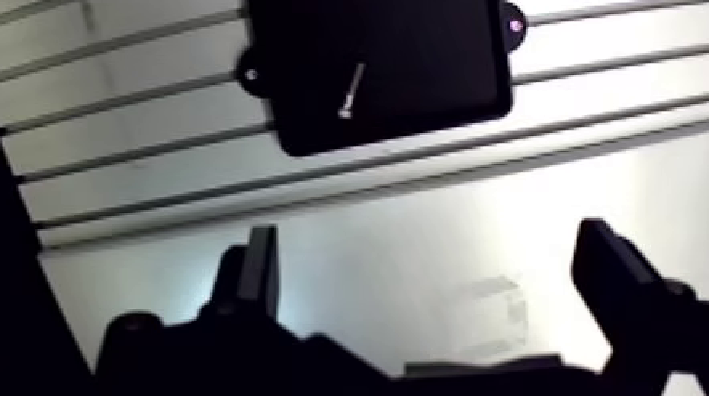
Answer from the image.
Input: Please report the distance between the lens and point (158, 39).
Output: 47.8 cm.
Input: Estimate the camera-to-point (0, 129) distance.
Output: 50.3 cm.
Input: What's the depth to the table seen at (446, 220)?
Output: 55.7 cm.
